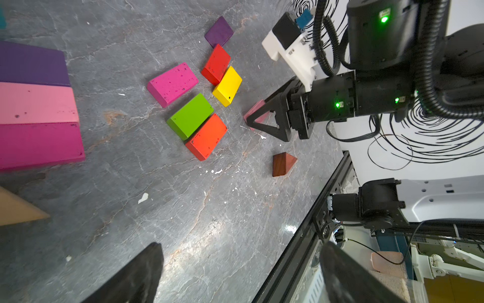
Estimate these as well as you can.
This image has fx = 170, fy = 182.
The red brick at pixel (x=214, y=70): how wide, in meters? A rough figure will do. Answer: 0.03 meters
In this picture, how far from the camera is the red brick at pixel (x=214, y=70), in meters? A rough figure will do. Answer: 0.26 meters
